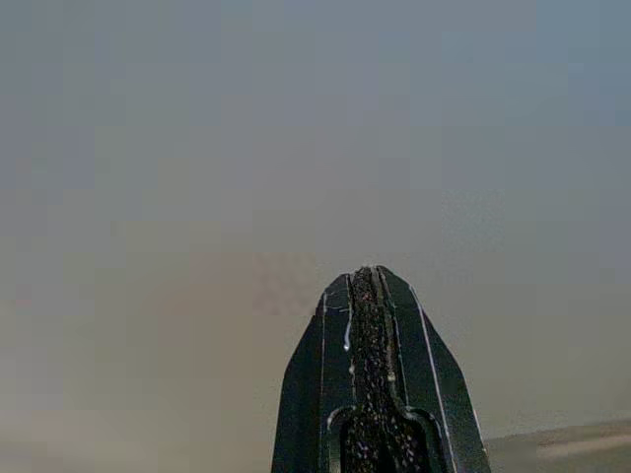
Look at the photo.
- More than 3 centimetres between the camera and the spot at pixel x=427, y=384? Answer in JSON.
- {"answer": true}
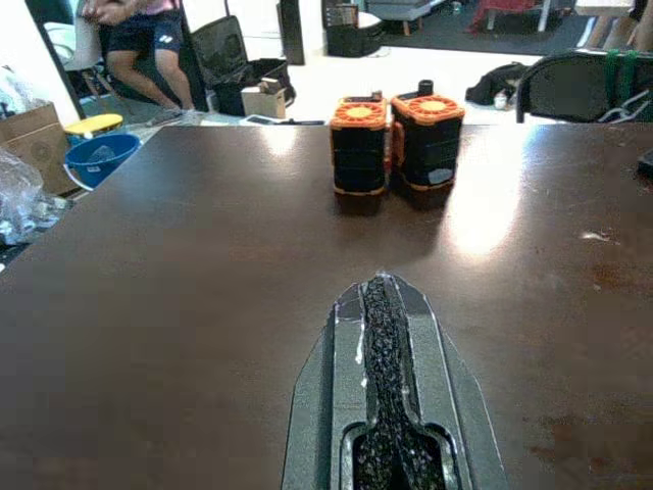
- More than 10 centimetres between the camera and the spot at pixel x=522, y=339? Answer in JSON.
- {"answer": true}
